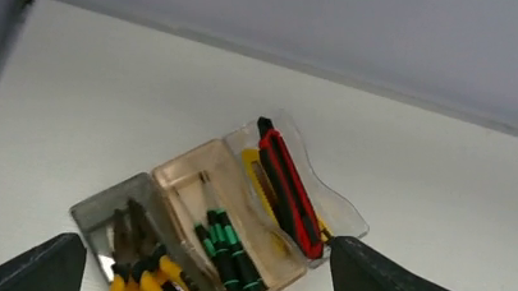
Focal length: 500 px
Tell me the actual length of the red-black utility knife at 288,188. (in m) Maybe 0.135 meters.
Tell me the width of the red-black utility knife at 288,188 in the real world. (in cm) It measures about 3.5 centimeters.
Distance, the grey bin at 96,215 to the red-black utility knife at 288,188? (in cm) Just about 19.3 centimeters.
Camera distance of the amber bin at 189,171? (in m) I'd estimate 0.497 meters.
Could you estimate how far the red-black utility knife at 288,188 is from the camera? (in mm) It's about 511 millimeters away.
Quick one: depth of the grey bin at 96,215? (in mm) I'd estimate 485 millimeters.
